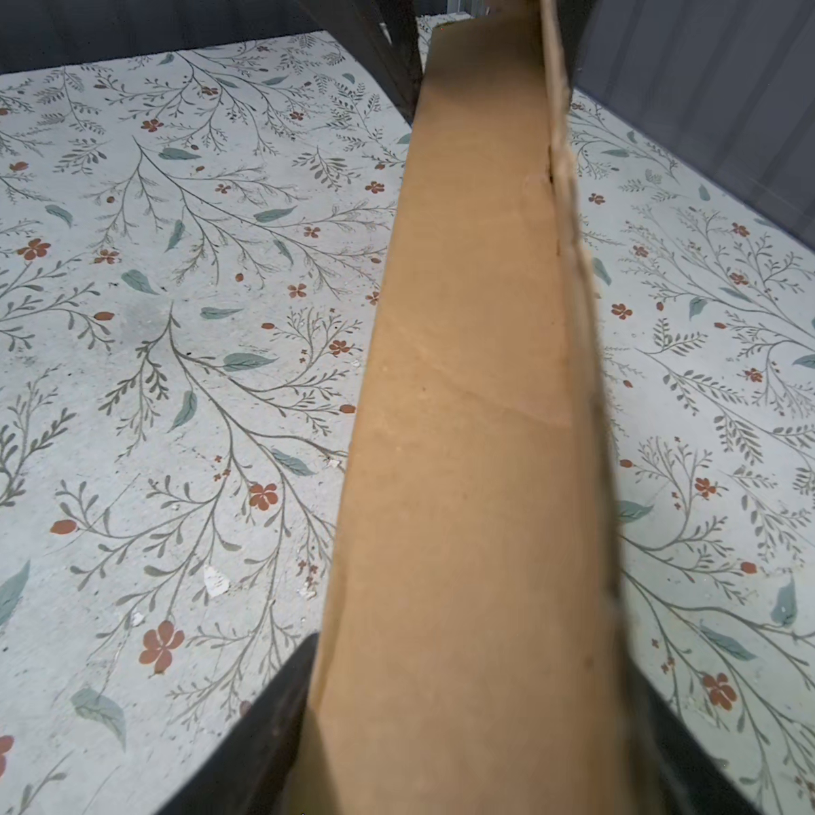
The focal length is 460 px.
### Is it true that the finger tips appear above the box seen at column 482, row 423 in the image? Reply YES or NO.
NO

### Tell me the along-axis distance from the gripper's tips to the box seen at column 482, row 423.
approx. 0.020 m

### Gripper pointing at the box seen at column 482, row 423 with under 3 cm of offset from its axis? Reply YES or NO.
NO

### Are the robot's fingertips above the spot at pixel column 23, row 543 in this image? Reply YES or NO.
NO

